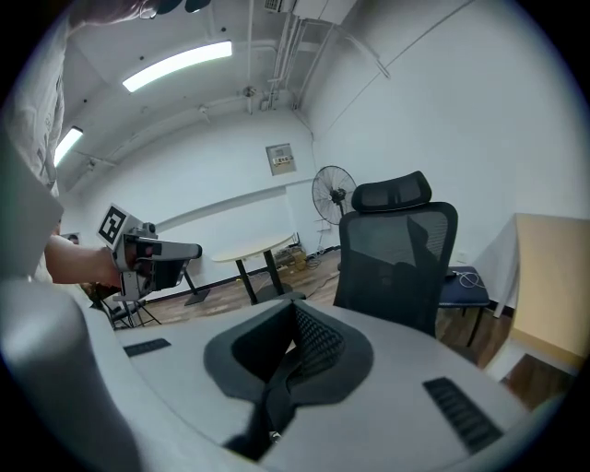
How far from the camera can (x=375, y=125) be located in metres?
1.117

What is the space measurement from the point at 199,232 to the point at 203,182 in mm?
872

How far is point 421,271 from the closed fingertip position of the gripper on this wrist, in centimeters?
55.4

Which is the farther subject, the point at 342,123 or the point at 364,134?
the point at 342,123

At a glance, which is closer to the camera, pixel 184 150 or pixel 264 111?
pixel 184 150

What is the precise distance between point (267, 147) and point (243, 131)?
0.547m

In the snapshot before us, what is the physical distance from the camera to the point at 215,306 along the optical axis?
5.483 feet

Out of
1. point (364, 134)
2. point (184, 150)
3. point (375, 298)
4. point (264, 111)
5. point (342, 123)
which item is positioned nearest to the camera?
point (375, 298)

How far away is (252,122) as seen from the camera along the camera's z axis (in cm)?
209.4

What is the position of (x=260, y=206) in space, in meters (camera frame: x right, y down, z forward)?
(-0.624, -0.441, 2.374)

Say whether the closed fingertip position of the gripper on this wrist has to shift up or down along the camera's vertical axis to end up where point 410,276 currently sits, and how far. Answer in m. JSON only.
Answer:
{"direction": "down", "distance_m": 0.112}

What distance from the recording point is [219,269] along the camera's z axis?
227.7 cm

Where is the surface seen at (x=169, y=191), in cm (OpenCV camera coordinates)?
(-219.6, -70.6, 185.8)

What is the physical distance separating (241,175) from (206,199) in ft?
2.365

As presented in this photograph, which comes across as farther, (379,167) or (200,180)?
(200,180)

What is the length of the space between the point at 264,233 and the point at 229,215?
2.267 feet

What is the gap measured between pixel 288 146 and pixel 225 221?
69.68 inches

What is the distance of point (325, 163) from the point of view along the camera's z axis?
7.508 feet

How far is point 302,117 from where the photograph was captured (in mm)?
2278

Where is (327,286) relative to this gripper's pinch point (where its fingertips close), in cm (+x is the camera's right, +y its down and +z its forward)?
(40.1, 62.1, 152.9)

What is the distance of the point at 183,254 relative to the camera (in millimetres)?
182

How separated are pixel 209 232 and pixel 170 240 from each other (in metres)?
0.793

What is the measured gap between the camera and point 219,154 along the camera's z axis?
6.668ft

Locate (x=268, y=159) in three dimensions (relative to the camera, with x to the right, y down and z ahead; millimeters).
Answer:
(-482, -1293, 2268)

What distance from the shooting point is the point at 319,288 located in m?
1.646

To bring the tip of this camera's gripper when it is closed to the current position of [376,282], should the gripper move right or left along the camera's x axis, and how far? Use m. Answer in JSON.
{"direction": "right", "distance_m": 0.343}

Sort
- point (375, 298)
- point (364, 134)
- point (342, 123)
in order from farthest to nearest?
point (342, 123) → point (364, 134) → point (375, 298)
